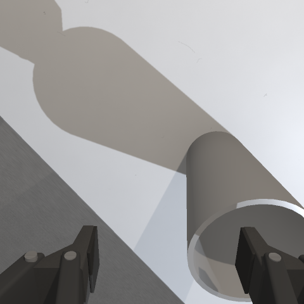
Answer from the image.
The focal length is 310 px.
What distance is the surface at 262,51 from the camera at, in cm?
around 22.5 centimeters

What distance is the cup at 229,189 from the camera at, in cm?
around 16.0 centimeters

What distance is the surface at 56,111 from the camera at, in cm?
around 24.4 centimeters

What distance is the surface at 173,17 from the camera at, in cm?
around 21.5 centimeters

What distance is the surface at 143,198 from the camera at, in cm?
around 27.9 centimeters

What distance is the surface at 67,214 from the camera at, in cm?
around 110.4 centimeters

